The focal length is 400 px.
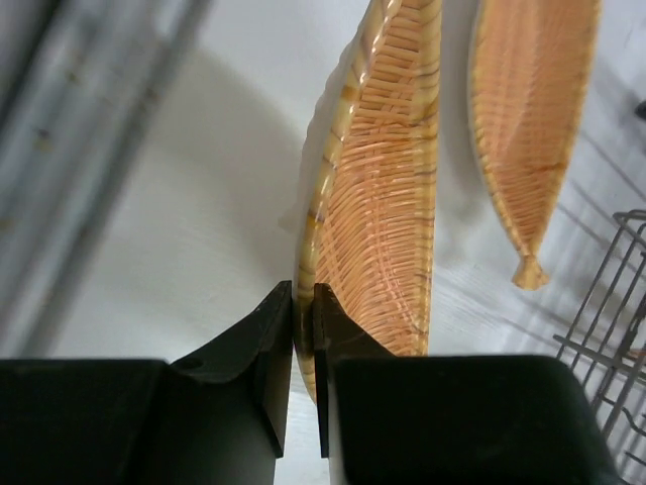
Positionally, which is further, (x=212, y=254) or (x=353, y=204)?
(x=212, y=254)

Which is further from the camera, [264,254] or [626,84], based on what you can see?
[626,84]

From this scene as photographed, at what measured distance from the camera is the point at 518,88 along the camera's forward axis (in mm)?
277

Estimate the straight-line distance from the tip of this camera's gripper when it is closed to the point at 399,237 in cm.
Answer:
6.1

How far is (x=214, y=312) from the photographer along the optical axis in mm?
227

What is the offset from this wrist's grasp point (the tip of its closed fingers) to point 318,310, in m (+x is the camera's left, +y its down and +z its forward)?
(-0.004, 0.001, -0.040)

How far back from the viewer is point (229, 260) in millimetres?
224

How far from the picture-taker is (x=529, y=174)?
0.919ft

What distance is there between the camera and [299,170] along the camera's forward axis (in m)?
0.230

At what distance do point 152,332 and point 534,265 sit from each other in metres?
0.238

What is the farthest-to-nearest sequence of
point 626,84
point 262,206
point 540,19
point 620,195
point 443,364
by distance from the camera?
point 620,195 → point 626,84 → point 540,19 → point 262,206 → point 443,364

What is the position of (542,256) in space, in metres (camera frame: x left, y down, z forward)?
(-0.190, 0.007, 0.342)

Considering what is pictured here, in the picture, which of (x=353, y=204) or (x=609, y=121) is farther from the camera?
(x=609, y=121)

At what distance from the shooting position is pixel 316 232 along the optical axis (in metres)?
0.119

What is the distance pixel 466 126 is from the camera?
0.905 feet

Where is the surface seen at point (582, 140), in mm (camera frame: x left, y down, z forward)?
(-219, -91, 332)

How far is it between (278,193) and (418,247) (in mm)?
85

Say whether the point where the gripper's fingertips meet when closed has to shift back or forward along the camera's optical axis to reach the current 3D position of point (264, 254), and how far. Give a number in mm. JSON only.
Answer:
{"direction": "forward", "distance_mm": 83}

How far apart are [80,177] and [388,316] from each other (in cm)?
17.6

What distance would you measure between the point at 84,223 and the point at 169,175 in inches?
1.98

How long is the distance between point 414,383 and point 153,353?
21.6cm

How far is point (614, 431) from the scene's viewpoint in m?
0.461

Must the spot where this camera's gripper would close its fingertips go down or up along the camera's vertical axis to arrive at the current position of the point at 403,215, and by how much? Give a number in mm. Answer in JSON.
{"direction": "up", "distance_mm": 31}

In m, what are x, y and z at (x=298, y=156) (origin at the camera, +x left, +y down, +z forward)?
(0.016, -0.053, 0.228)

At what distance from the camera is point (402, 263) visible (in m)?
0.197

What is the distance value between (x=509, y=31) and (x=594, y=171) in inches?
6.38

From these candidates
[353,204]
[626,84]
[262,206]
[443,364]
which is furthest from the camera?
[626,84]
